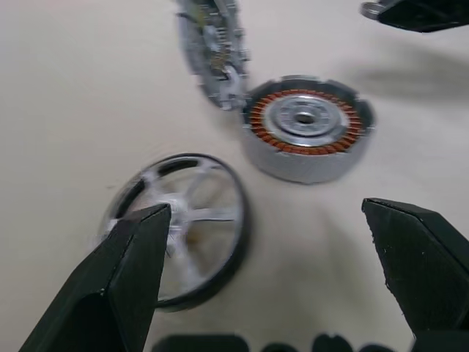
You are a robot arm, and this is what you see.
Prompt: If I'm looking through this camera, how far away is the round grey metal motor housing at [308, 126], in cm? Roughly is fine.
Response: Somewhere near 19 centimeters.

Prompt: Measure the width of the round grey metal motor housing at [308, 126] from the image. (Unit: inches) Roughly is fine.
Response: The round grey metal motor housing at [308, 126]: about 3 inches.

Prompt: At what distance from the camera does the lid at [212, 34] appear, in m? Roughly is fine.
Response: That's 0.17 meters.

